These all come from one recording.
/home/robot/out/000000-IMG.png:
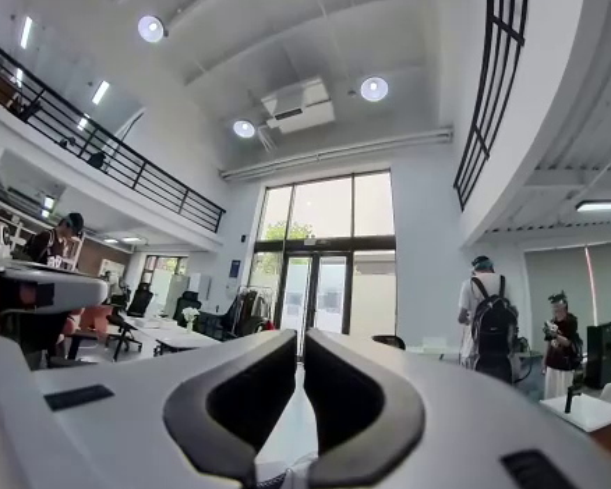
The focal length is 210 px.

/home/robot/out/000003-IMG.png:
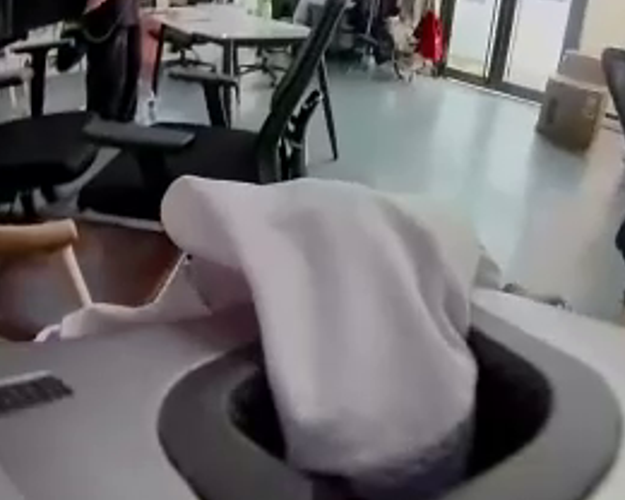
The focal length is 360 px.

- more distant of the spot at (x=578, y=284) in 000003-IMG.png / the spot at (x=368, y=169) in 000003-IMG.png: spot at (x=368, y=169) in 000003-IMG.png
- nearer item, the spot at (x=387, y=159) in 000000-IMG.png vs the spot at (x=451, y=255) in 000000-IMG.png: spot at (x=451, y=255) in 000000-IMG.png
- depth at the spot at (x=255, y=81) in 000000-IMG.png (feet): 14.1
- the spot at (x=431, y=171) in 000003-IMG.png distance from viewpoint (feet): 7.5
